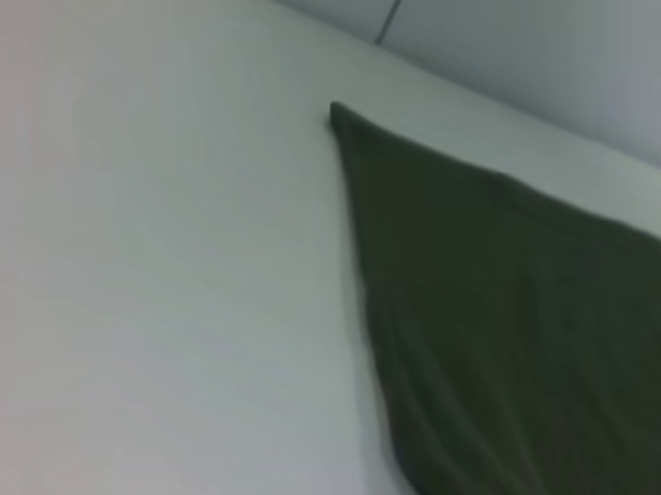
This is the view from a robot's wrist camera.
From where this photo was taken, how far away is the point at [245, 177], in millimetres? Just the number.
487
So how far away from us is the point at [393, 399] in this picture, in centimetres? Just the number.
35.5
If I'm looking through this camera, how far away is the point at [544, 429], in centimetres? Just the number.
38.3
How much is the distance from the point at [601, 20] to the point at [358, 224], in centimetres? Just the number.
54.0
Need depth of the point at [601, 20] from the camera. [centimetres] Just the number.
92.1
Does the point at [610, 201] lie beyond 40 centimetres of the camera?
yes
